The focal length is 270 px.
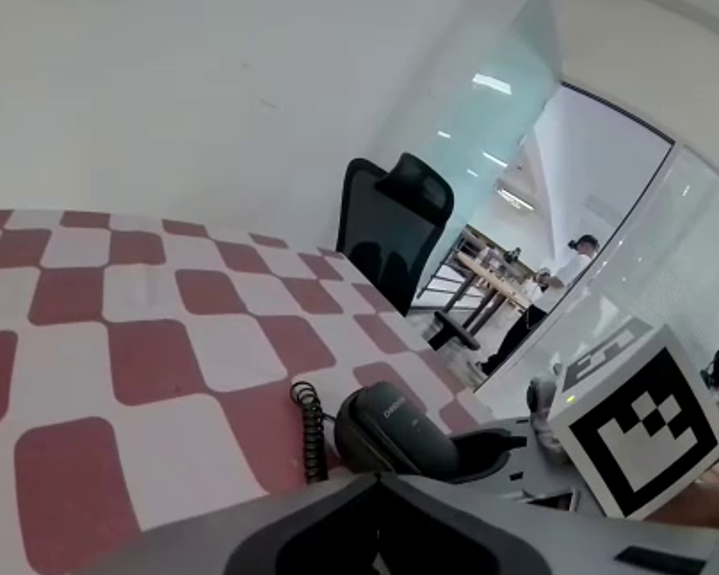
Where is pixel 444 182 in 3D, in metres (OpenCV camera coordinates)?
(0.327, -0.425, 1.035)

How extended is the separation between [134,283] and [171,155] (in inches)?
28.38

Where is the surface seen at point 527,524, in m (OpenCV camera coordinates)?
(0.046, 0.063, 0.047)

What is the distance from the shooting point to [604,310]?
131.2cm

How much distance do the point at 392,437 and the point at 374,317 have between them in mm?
276

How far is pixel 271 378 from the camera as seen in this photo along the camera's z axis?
216 mm

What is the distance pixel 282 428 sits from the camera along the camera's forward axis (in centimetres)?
17.9

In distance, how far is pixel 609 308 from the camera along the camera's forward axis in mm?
1290

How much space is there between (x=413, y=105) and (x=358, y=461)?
138.4 centimetres

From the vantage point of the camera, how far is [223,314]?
0.840ft

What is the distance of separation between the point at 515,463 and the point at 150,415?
22.4 cm

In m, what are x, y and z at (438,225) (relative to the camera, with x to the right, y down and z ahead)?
(0.341, -0.279, 1.158)

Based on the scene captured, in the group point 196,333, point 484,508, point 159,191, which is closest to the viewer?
point 484,508

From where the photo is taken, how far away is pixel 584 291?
139.9 centimetres

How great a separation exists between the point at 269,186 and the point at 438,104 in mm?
888

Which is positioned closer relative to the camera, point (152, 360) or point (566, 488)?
point (566, 488)

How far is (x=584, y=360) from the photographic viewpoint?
116mm

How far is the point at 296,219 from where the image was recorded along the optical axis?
3.776 feet

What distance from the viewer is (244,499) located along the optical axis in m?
0.12

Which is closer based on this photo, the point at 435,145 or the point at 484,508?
the point at 484,508

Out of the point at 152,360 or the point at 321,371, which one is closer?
the point at 152,360

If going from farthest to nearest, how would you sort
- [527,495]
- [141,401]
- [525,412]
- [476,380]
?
[476,380] > [525,412] > [141,401] > [527,495]

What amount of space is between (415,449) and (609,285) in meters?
1.91
